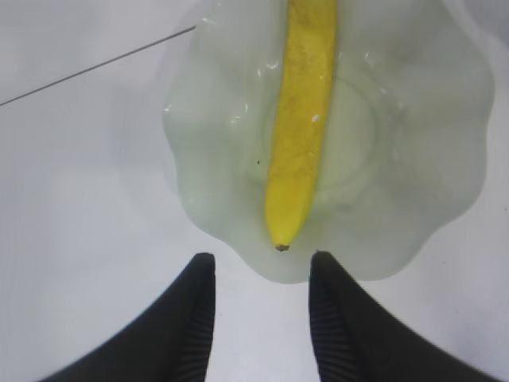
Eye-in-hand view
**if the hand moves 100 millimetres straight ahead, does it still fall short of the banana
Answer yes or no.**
Yes.

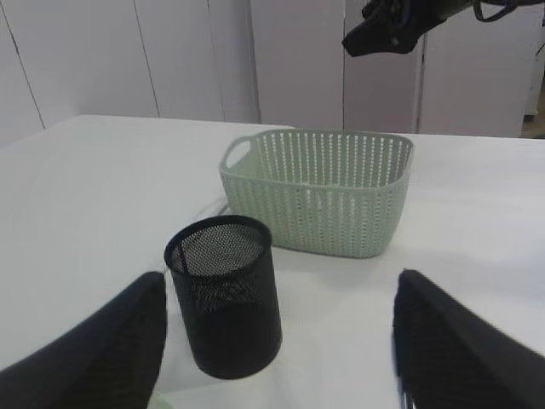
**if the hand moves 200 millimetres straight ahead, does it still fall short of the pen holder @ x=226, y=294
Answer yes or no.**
No.

